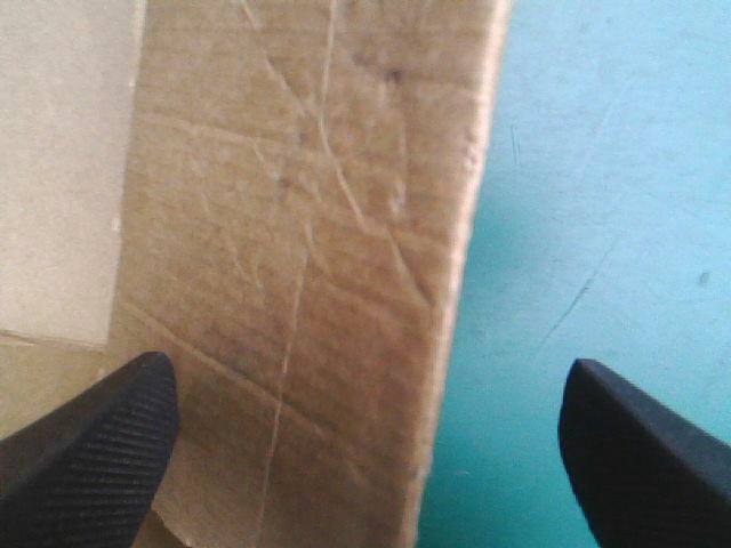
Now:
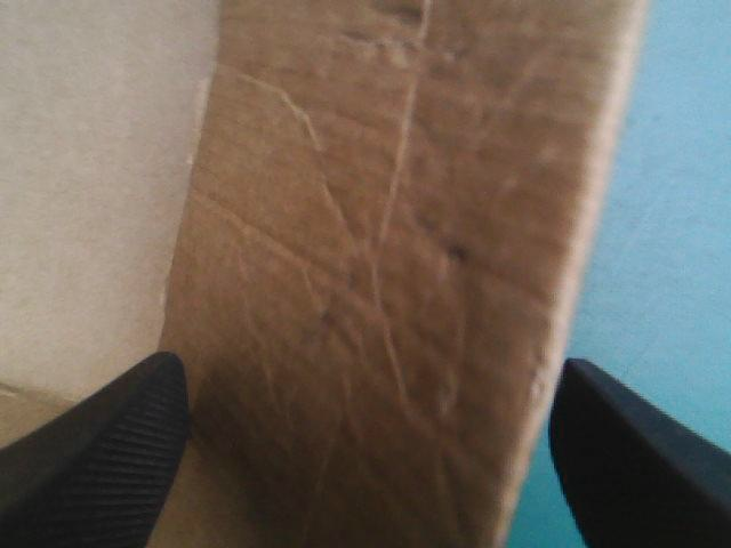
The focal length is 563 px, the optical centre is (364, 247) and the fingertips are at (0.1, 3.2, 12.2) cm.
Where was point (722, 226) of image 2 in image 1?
[677, 122]
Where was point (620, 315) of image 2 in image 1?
[586, 217]
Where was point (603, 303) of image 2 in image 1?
[569, 207]
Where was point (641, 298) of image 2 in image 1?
[605, 200]
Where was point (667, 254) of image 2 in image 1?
[627, 155]
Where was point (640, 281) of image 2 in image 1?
[603, 183]
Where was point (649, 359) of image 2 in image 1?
[615, 257]
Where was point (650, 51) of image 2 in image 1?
out of view
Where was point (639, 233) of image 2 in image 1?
[599, 137]
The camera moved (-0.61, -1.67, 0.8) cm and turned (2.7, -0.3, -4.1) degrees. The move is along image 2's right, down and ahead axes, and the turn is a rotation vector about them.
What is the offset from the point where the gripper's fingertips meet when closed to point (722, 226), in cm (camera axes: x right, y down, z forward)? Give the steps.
Same point in image 1: (677, 122)
Lens distortion: small
Corrected for the turn = (677, 122) rotated by (-2.7, 0.3, 4.1) degrees = (685, 172)
Disparity in y = 172 - 226 = -54 px
Pixels from centre = 172 - 247 = -75 px
Depth = (focal length · move down - pixels from centre · move ahead) / disparity = (563 · (-1.67) - (-75) · 0.8) / (-54) = (-940.21 - (-60)) / (-54) = -880.21 / (-54) = 16.3 cm
Right of the camera ≈ 10.2 cm
Down from the camera ≈ -0.6 cm
Offset = (right, down, depth) - fingertips = (10.2, -0.6, 16.3) - (0.1, 3.2, 12.2) = (10.1, -3.8, 4.1) cm
Between the fingers? no
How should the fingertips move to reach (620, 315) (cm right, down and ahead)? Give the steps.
Same point in image 1: (586, 217)
Lens distortion: small
Corrected for the turn = (586, 217) rotated by (-2.7, 0.3, 4.1) degrees = (590, 260)
Disparity in y = 260 - 315 = -55 px
Pixels from centre = 260 - 247 = 13 px
Depth = (focal length · move down - pixels from centre · move ahead) / disparity = (563 · (-1.67) - 13 · 0.8) / (-55) = (-940.21 - 10.4) / (-55) = -950.61 / (-55) = 17.3 cm
Right of the camera = (x - centre x) · depth / focal length = (620 - 364) · 17.3 / 563 = 7.9 cm
Down from the camera = (y - centre y) · depth / focal length = (315 - 247) · 17.3 / 563 = 2.1 cm
Offset = (right, down, depth) - fingertips = (7.9, 2.1, 17.3) - (0.1, 3.2, 12.2) = (7.8, -1.1, 5.1) cm
Between the fingers? no
